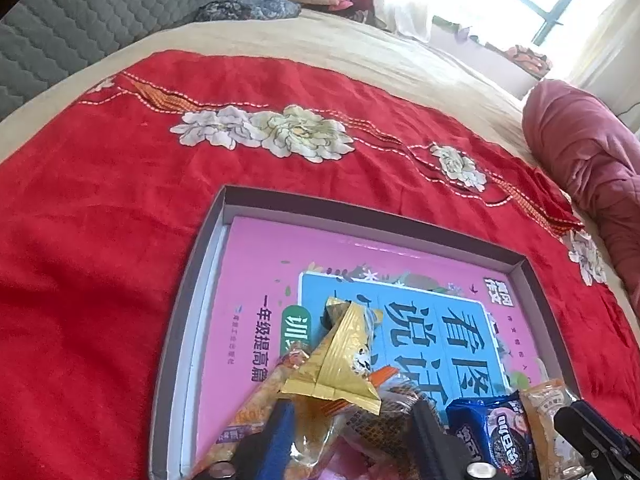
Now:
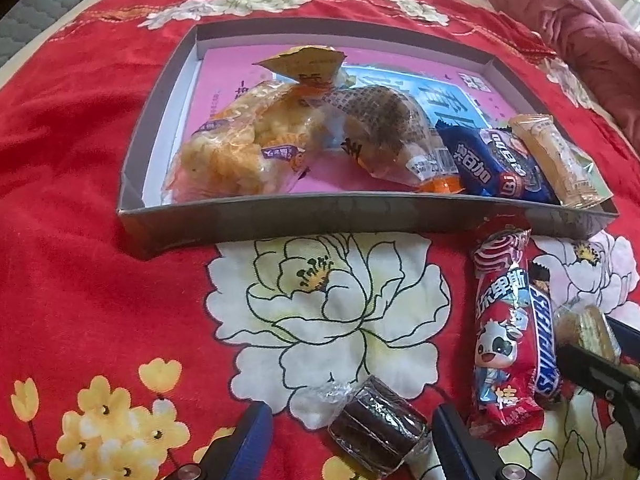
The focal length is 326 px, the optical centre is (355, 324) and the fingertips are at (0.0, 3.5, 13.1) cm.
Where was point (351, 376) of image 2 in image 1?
out of view
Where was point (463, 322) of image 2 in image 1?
out of view
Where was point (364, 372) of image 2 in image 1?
out of view
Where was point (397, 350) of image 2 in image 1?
out of view
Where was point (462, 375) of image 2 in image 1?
out of view
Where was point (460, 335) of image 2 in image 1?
out of view
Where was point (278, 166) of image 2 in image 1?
out of view
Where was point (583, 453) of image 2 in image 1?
out of view
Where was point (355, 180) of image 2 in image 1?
[362, 472]
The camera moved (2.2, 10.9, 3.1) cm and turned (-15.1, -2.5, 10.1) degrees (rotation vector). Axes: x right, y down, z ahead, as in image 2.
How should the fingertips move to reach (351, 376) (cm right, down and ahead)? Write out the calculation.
In image 1: out of view, so can't triangulate
Depth by eye ~ 12.8 cm
Right of the camera = (x - centre x) * depth / focal length = (351 - 355) * 12.8 / 326 = -0.2 cm
Down from the camera = (y - centre y) * depth / focal length = (376 - 324) * 12.8 / 326 = 2.0 cm
Offset = (right, down, depth) - fingertips = (-0.2, 2.0, 12.8) - (0.0, 3.5, 13.1) = (-0.2, -1.5, -0.3) cm
Between the fingers? maybe
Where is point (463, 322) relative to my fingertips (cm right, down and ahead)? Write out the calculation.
In image 1: out of view, so can't triangulate
Depth by eye ~ 14.6 cm
Right of the camera ~ 5.1 cm
Down from the camera ~ -0.1 cm
Offset = (right, down, depth) - fingertips = (5.1, -0.1, 14.6) - (0.0, 3.5, 13.1) = (5.1, -3.6, 1.5) cm
Between the fingers? no
